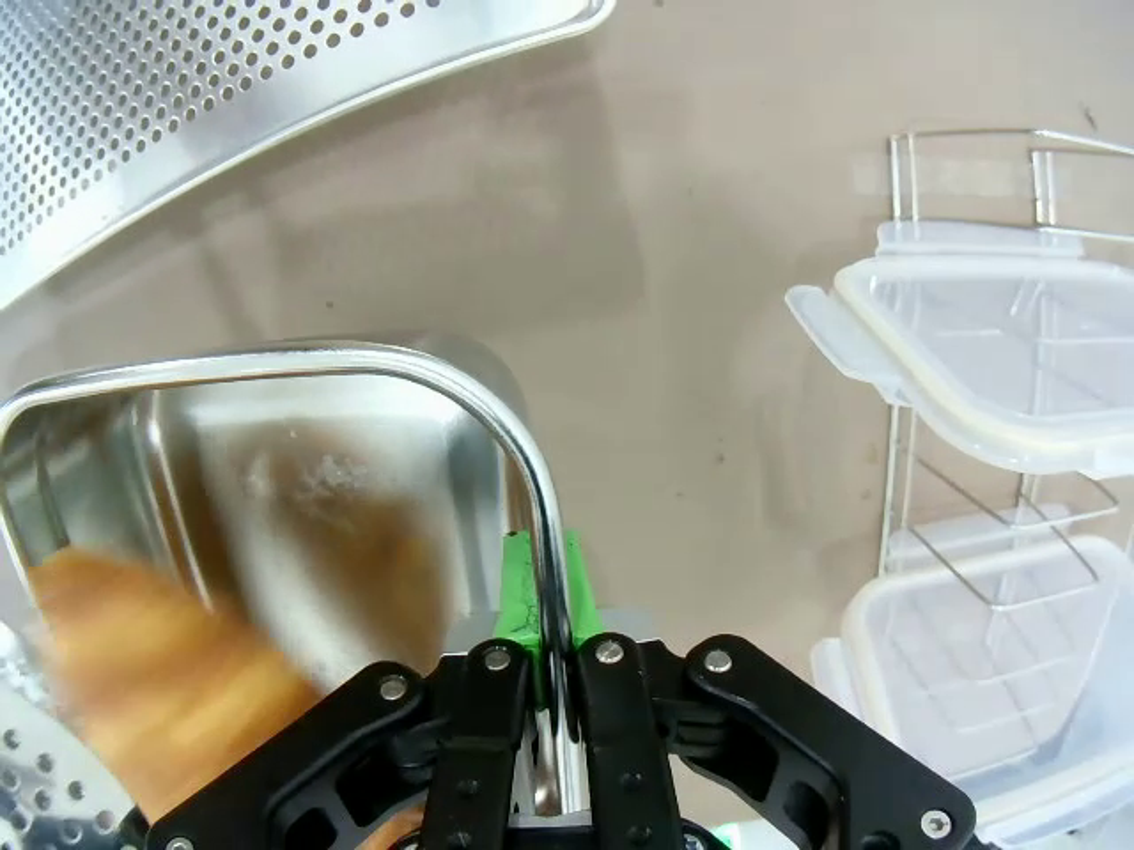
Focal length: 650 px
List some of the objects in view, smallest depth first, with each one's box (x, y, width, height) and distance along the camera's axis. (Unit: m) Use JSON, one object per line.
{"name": "clear plastic container", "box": [788, 223, 346, 255], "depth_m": 0.199}
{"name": "perforated metal tray", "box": [0, 0, 615, 308], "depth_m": 0.230}

